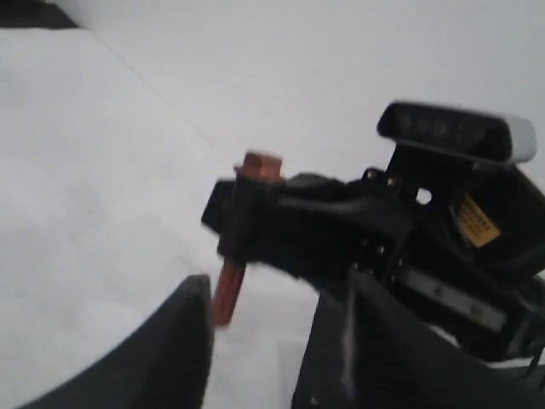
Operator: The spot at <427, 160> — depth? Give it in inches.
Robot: The camera is 9 in from the spot at <427, 160>.
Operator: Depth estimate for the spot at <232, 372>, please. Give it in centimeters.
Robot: That's 45 cm.
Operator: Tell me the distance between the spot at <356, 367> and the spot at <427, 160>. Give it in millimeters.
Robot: roughly 141 mm
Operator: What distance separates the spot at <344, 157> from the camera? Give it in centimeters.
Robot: Its depth is about 65 cm.
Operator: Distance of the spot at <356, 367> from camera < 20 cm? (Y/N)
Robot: Y.
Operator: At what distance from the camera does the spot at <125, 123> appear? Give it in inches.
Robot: 24 in.
